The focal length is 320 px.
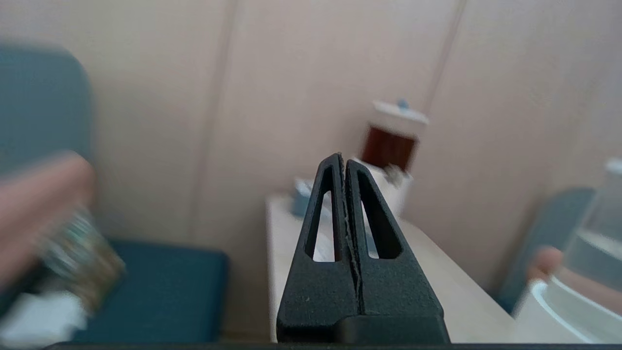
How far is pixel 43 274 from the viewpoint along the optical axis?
2.900 feet

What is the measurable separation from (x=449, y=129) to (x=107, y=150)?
134.1cm

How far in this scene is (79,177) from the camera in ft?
3.086

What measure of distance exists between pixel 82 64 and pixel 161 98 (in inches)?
9.79

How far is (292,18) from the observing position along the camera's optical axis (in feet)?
3.572

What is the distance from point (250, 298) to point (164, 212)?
0.569m

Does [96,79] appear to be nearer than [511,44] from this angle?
Yes

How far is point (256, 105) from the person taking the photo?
1.175m

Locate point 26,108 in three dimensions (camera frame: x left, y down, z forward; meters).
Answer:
(0.682, -0.164, 0.742)

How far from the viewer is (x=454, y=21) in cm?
118.9

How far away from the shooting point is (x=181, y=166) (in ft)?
3.930

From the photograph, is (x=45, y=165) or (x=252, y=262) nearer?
(x=45, y=165)

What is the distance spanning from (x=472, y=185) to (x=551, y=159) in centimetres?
43.3

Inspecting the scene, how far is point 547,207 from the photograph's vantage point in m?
1.332

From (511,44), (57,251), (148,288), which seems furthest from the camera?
(511,44)

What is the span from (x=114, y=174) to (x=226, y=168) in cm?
40.2

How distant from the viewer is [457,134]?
53.42 inches

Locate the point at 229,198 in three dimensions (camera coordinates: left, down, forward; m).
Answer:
(0.337, 0.088, 1.289)

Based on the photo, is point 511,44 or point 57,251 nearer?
point 57,251

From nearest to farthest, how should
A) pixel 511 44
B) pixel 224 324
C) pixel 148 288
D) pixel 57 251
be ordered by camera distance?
pixel 57 251 < pixel 148 288 < pixel 511 44 < pixel 224 324

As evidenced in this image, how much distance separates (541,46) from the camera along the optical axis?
4.238 feet

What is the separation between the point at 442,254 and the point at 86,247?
1.136 m

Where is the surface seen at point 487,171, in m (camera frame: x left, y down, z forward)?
(-0.810, -0.024, 1.446)
